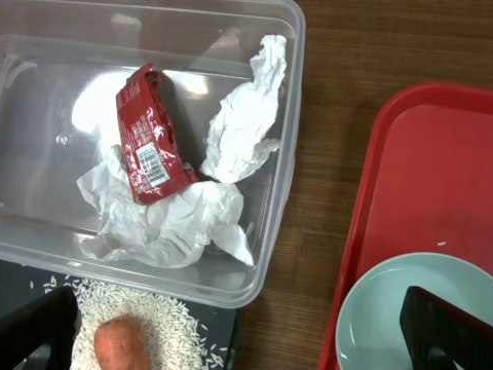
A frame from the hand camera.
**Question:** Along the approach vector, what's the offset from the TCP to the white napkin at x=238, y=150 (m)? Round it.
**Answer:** Around 0.17 metres

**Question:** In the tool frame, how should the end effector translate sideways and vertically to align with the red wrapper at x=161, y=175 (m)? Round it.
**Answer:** Left: 0.06 metres and down: 0.04 metres

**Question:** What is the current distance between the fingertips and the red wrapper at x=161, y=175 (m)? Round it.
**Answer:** Around 0.18 metres

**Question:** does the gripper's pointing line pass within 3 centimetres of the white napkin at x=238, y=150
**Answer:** Yes

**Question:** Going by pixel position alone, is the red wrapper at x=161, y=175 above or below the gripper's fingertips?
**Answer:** Above

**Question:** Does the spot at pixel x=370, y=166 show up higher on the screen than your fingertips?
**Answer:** Yes

